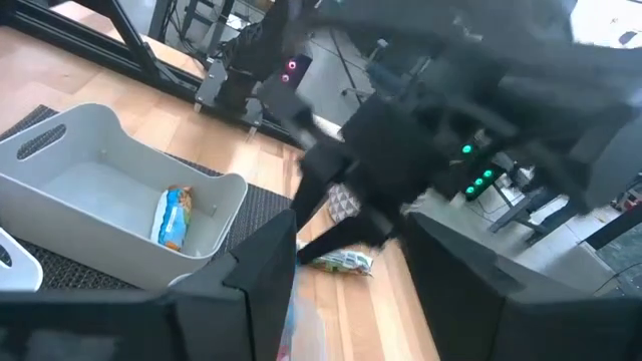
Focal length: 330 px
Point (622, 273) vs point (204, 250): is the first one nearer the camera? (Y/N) N
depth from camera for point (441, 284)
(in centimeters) Approximately 8 cm
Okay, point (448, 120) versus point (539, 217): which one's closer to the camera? Point (448, 120)
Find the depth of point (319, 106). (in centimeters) Approximately 324 cm
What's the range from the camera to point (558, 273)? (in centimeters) Approximately 335 cm
